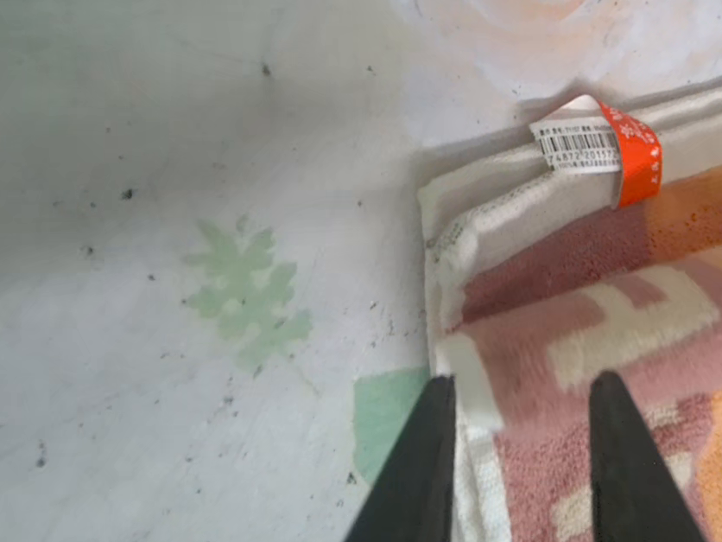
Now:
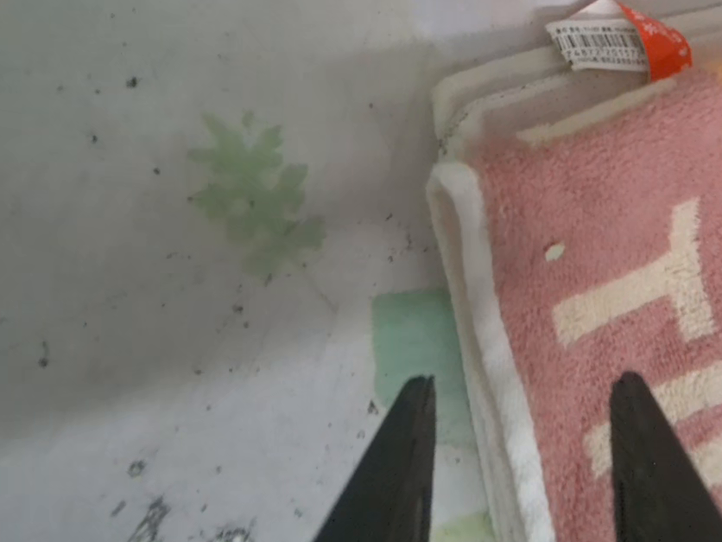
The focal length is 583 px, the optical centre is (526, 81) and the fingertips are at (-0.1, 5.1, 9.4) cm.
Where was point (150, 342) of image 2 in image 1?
[144, 436]
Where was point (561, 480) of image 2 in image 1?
out of view
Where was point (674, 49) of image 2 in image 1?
[647, 151]
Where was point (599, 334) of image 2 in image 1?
[574, 423]
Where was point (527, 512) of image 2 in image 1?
out of view
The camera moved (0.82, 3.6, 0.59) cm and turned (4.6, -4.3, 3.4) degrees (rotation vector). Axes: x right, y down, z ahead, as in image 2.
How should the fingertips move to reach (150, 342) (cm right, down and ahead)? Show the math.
Match in image 1: (144, 436)
Lens distortion: small
Without the rotation = (144, 436) rotated by (-4.6, 4.3, -3.4) degrees = (208, 507)
Shift in y = 507 - 342 = 165 px
Pixels from centre = 507 - 81 = 426 px
Depth = (focal length · move down - pixels from centre · move ahead) / shift = (583 · 3.6 - 426 · 0.59) / 165 = (2098.8 - 251.34) / 165 = 1847.46 / 165 = 11.2 cm
Right of the camera ≈ -7.2 cm
Down from the camera ≈ 4.7 cm
From the fingertips = (right, down, depth) - fingertips = (-7.2, 4.7, 11.2) - (-0.1, 5.1, 9.4) = (-7.1, -0.4, 1.8) cm
Between the fingers? no
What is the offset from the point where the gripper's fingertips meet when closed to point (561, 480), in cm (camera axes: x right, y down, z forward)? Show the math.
Match in image 1: out of view, so can't triangulate
Depth by eye ≈ 12.1 cm
Right of the camera ≈ 0.7 cm
Down from the camera ≈ 7.8 cm
From the fingertips = (right, down, depth) - fingertips = (0.7, 7.8, 12.1) - (-0.1, 5.1, 9.4) = (0.8, 2.7, 2.7) cm
Between the fingers? no
